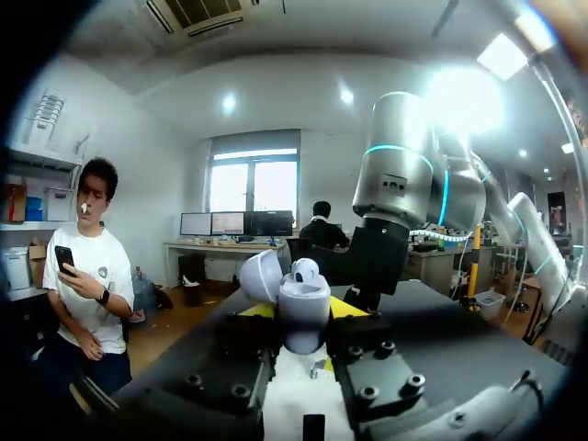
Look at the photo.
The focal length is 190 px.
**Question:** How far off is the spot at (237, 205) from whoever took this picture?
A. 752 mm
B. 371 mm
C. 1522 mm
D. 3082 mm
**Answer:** D

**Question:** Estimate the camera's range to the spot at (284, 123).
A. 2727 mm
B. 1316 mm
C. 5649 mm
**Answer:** A

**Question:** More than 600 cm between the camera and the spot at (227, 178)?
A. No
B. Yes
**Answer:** A

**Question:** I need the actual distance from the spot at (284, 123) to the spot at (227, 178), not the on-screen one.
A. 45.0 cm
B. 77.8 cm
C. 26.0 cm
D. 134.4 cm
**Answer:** D

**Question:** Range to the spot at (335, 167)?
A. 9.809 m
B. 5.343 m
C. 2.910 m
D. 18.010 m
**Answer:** C

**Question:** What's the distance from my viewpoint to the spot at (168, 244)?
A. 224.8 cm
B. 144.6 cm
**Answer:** A

